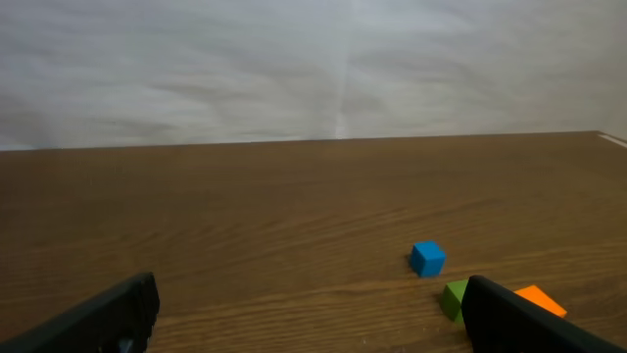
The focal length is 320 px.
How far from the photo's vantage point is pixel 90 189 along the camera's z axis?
0.45m

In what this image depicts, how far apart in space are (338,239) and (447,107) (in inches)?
19.10

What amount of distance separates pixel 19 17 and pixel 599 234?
873 mm

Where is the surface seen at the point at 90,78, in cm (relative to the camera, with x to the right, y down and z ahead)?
(-34.9, -15.9, 50.8)

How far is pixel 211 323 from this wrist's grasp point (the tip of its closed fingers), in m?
0.22

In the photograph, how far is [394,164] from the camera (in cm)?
59.7

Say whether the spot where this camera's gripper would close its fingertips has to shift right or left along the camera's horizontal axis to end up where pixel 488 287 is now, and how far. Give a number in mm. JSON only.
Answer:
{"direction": "right", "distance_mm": 48}

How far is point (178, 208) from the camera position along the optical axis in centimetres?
42.4

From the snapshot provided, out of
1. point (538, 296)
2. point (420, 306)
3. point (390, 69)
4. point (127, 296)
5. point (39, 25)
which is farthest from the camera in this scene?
point (390, 69)

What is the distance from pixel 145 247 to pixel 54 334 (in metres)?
0.32

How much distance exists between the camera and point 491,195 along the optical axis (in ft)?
1.71

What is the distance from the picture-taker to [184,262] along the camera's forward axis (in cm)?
34.2

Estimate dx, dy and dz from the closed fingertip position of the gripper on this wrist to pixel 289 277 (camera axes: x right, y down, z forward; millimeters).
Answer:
(-18, 69, 238)

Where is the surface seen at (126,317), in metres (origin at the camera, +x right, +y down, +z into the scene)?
(-0.048, 0.037, 0.084)

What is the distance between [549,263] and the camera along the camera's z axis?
383 mm

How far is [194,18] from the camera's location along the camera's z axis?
50.5 centimetres

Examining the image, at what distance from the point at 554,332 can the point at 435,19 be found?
66.4 centimetres

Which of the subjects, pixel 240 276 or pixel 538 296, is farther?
pixel 240 276

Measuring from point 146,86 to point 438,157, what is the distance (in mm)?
560

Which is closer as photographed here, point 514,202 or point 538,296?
point 538,296

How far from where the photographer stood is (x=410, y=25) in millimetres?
598

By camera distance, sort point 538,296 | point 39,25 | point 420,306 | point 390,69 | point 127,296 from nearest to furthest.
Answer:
point 127,296 → point 538,296 → point 420,306 → point 39,25 → point 390,69

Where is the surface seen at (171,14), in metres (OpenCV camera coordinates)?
(-0.211, -0.256, 0.494)

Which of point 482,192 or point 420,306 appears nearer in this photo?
point 420,306

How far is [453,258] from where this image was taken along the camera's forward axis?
37.9cm

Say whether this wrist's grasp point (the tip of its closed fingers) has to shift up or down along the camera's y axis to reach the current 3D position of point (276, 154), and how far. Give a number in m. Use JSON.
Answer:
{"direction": "up", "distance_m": 0.078}

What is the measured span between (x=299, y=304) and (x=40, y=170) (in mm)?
460
